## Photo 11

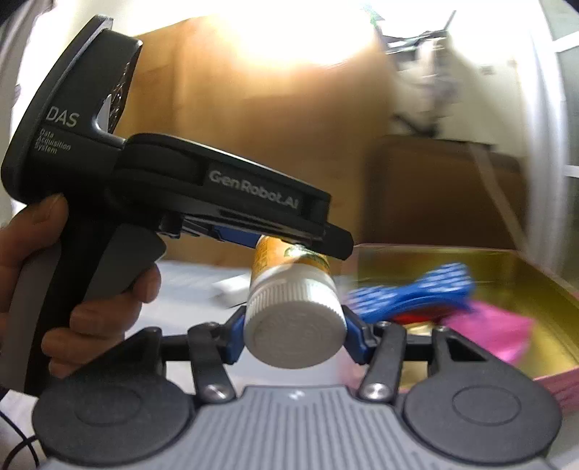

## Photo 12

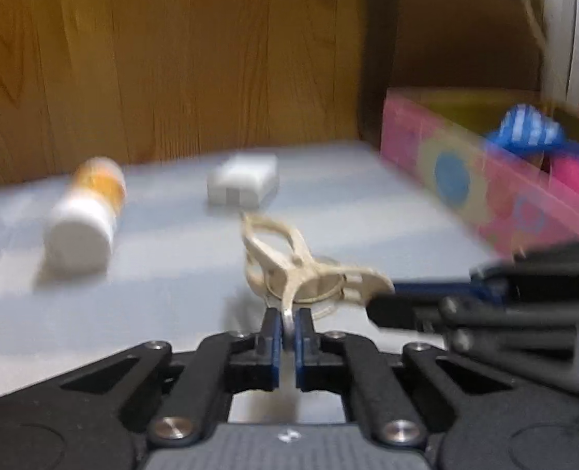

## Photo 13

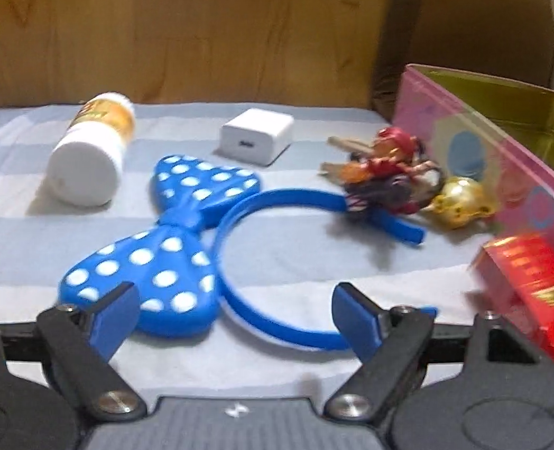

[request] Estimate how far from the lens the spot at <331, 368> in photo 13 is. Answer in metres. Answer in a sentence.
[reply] The spot at <331, 368> in photo 13 is at a depth of 0.171 meters.
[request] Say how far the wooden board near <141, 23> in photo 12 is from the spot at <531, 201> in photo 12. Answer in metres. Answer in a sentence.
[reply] The 3D distance between the wooden board near <141, 23> in photo 12 and the spot at <531, 201> in photo 12 comes to 0.400 meters.
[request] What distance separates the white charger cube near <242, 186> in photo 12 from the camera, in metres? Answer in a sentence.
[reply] In camera coordinates, the white charger cube near <242, 186> in photo 12 has a depth of 0.310 meters.
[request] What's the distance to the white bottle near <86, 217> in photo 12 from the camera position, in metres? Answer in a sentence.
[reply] Relative to the camera, the white bottle near <86, 217> in photo 12 sits at a depth of 0.224 meters.
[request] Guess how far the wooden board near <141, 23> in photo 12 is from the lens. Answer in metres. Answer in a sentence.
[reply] The distance between the camera and the wooden board near <141, 23> in photo 12 comes out to 0.346 meters.
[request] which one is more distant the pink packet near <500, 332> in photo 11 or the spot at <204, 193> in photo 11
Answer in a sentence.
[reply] Given the pink packet near <500, 332> in photo 11 and the spot at <204, 193> in photo 11, the farther one from the lens is the pink packet near <500, 332> in photo 11.
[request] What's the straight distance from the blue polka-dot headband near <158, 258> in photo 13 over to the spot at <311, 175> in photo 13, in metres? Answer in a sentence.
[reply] From the blue polka-dot headband near <158, 258> in photo 13 to the spot at <311, 175> in photo 13 it is 0.156 meters.
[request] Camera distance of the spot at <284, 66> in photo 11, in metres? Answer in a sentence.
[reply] The spot at <284, 66> in photo 11 has a depth from the camera of 0.404 meters.
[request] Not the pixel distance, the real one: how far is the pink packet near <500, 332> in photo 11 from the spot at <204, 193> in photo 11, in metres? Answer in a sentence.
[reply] Measured point to point, the pink packet near <500, 332> in photo 11 and the spot at <204, 193> in photo 11 are 0.281 meters apart.
